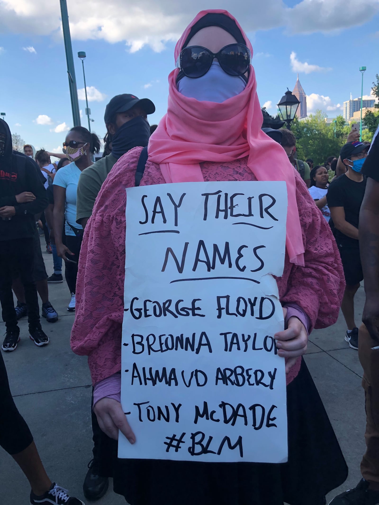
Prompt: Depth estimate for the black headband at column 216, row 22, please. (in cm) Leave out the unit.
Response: 107.3

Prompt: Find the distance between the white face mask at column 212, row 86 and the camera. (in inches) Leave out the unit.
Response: 42.1

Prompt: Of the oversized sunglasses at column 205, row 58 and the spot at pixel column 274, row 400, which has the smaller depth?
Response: spot at pixel column 274, row 400

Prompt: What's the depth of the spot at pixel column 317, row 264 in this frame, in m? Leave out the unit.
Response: 1.044

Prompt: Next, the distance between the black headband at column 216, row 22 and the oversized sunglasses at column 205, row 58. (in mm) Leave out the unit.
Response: 87

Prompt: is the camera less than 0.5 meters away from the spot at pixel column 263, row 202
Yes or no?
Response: No.

